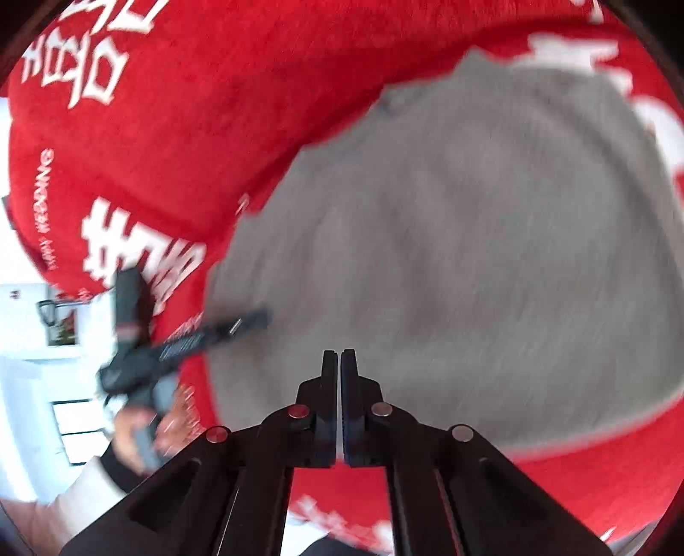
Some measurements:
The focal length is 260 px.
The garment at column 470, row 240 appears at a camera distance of 138 millimeters.
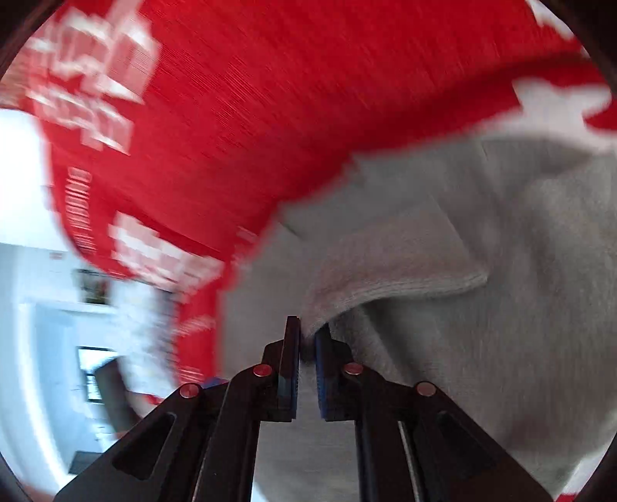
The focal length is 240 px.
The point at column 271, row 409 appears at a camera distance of 66 millimeters.
